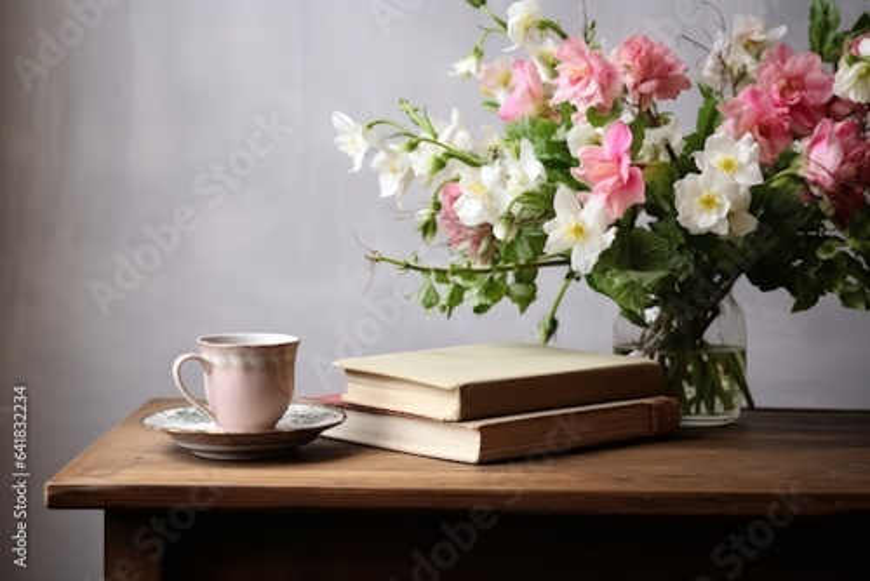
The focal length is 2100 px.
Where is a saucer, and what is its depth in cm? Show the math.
Location: (242, 442)
Edge pixels: (145, 427), (343, 420)
Size in pixels = sqrt((343 - 145)**2 + (427 - 420)**2) = 198 px
Physical size ~ 13.9 cm
Depth = focal length * physical size / size in pixels = 2100 * 13.9 / 198 = 147.4 cm
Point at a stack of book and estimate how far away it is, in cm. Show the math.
Location: (501, 402)
Edge pixels: (314, 399), (675, 402)
Size in pixels = sqrt((675 - 314)**2 + (402 - 399)**2) = 361 px
Physical size ~ 26.2 cm
Depth = focal length * physical size / size in pixels = 2100 * 26.2 / 361 = 152.4 cm
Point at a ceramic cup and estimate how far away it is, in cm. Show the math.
Location: (244, 378)
Edge pixels: (176, 383), (294, 374)
Size in pixels = sqrt((294 - 176)**2 + (383 - 374)**2) = 118 px
Physical size ~ 8.4 cm
Depth = focal length * physical size / size in pixels = 2100 * 8.4 / 118 = 149.5 cm
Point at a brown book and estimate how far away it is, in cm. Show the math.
Location: (507, 430)
Edge pixels: (322, 434), (677, 423)
Size in pixels = sqrt((677 - 322)**2 + (434 - 423)**2) = 355 px
Physical size ~ 25.6 cm
Depth = focal length * physical size / size in pixels = 2100 * 25.6 / 355 = 151.4 cm
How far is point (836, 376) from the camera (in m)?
2.02
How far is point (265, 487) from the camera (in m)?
1.39
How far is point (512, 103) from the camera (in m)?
1.60
